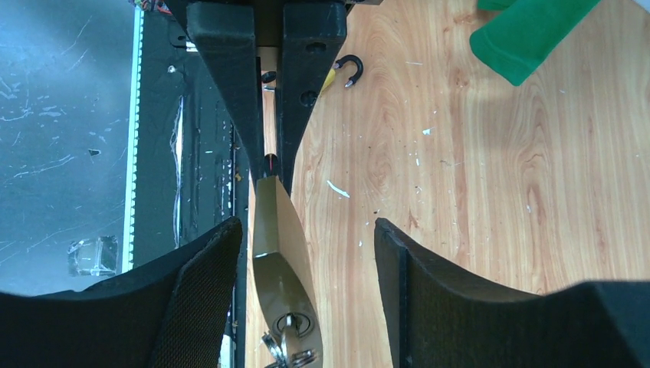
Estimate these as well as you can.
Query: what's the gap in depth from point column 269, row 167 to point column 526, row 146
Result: About 24.3 centimetres
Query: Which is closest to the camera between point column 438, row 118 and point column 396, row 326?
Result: Point column 396, row 326
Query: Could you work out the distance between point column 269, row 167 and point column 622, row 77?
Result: About 51.4 centimetres
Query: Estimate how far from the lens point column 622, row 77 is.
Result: About 43.4 centimetres
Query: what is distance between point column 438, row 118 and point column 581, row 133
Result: About 18.7 centimetres
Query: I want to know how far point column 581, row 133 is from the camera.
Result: About 42.4 centimetres
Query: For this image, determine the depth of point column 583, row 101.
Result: About 42.9 centimetres
